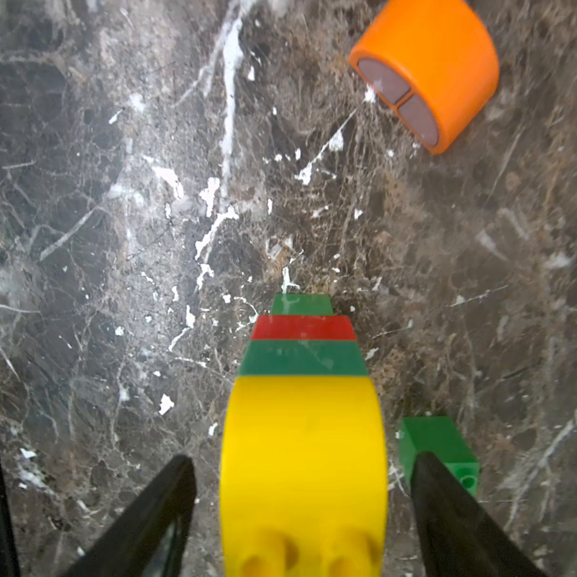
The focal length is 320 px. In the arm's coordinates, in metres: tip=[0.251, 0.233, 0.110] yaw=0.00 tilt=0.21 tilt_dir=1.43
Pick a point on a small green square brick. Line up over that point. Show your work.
Small green square brick: at (428, 433)
Spot straight below the gripper: (300, 329)
Offset right in the picture ≈ 0.077 m
Offset up in the picture ≈ -0.057 m
Picture right, in the arm's axes = (cos(yaw), sin(yaw)) = (cos(0.00), sin(0.00)) = (1.000, 0.000)
Picture up, in the arm's axes = (-sin(yaw), cos(yaw)) = (0.000, 1.000)
Move = offset right × picture right + offset up × picture up = 0.077 × (1.000, 0.000) + (-0.057) × (0.000, 1.000) = (0.077, -0.057) m
New position = tip + move = (0.251, 0.233) + (0.077, -0.057) = (0.328, 0.176) m
Distance to move = √(0.077² + (-0.057)²) = 0.096 m
Lined up already (within 0.02 m)? 0.096 ≥ 0.02, so no
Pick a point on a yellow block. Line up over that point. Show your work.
Yellow block: at (303, 499)
Spot straight below the gripper: (300, 329)
Offset right in the picture ≈ -0.002 m
Offset up in the picture ≈ 0.021 m (as if seen from straight overhead; perspective puts the point's pixel below the landing spot)
Picture right, in the arm's axes = (cos(yaw), sin(yaw)) = (cos(0.00), sin(0.00)) = (1.000, 0.000)
Picture up, in the arm's axes = (-sin(yaw), cos(yaw)) = (0.000, 1.000)
Move = offset right × picture right + offset up × picture up = -0.002 × (1.000, 0.000) + 0.021 × (0.000, 1.000) = (-0.002, 0.021) m
New position = tip + move = (0.251, 0.233) + (-0.002, 0.021) = (0.249, 0.254) m
Distance to move = √((-0.002)² + 0.021²) = 0.021 m
Lined up already (within 0.02 m)? 0.021 ≥ 0.02, so no
